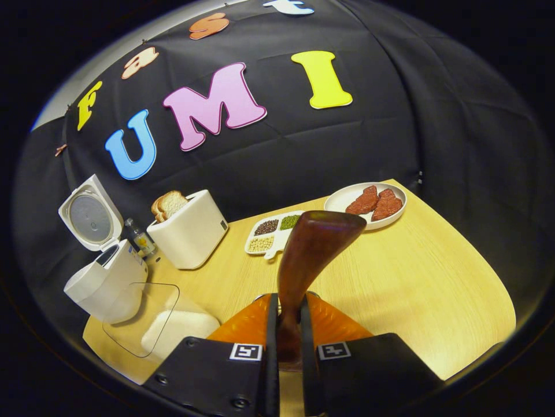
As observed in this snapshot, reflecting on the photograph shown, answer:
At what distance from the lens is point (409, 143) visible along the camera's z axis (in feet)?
1.815

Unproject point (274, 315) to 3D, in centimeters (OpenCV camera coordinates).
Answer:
(-0.3, 7.5, 9.7)

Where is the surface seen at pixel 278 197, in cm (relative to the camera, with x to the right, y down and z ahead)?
(0.3, -4.7, 68.7)

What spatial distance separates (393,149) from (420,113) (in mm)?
220

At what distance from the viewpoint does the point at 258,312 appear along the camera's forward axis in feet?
0.336

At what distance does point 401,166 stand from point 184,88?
3.009 ft

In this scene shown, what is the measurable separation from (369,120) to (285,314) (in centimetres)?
69.0

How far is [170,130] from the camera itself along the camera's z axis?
1.900 ft

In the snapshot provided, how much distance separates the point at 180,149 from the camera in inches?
24.28

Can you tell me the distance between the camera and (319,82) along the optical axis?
48.5 centimetres

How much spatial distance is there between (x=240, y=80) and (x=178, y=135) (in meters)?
0.325

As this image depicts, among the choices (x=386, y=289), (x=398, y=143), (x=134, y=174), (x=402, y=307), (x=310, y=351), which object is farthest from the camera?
(x=134, y=174)

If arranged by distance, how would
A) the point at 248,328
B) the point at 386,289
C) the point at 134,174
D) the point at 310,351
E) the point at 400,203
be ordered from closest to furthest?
the point at 310,351
the point at 248,328
the point at 386,289
the point at 400,203
the point at 134,174

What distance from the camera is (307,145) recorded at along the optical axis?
0.596 metres

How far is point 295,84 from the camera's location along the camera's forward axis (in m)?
0.496

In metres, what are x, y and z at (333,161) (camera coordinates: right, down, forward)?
(0.197, -0.187, 0.615)

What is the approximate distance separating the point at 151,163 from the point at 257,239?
0.611 metres

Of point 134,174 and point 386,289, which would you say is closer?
point 386,289

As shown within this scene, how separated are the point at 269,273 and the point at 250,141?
488mm

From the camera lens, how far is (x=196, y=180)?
2.210 ft

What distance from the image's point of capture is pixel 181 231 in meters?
0.399

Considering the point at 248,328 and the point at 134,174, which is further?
the point at 134,174

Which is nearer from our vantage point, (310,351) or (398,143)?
(310,351)
